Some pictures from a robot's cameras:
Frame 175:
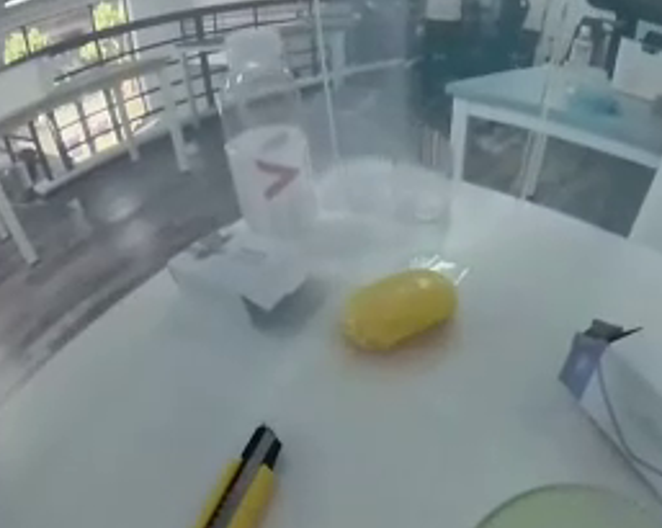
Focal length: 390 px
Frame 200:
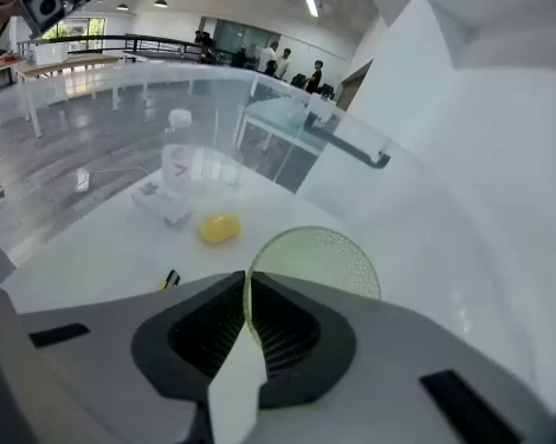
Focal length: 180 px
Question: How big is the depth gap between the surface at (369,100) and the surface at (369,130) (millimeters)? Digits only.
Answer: 327

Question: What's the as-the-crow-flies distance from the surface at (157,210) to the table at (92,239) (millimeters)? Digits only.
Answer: 137

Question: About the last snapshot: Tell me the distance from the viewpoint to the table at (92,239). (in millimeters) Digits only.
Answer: 224

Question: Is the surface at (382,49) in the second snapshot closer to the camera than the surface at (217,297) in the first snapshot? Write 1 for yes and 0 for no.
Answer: 0

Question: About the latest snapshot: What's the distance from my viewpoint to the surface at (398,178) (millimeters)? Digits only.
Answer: 331

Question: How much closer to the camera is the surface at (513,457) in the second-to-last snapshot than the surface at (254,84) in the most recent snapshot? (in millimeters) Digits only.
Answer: 71

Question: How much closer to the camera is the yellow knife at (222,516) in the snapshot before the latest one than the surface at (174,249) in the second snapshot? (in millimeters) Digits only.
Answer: 118

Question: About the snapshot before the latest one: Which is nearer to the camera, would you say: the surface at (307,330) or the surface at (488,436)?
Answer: surface at (488,436)

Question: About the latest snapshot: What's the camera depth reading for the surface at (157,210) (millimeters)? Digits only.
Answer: 291

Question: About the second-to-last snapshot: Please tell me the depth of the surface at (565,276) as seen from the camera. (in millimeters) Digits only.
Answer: 320

